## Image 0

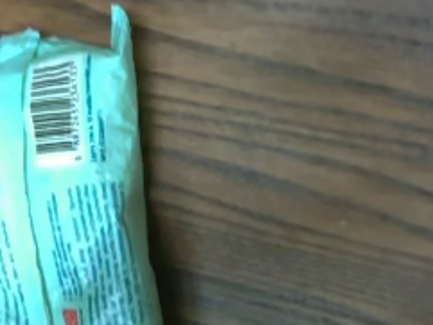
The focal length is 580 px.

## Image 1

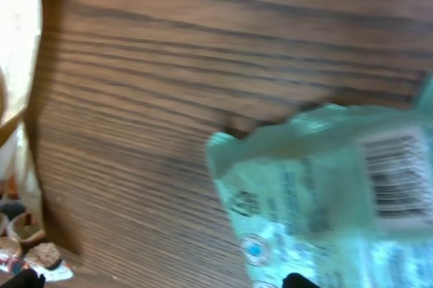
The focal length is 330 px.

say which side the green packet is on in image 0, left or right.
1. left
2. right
1. left
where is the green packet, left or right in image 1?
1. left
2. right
2. right
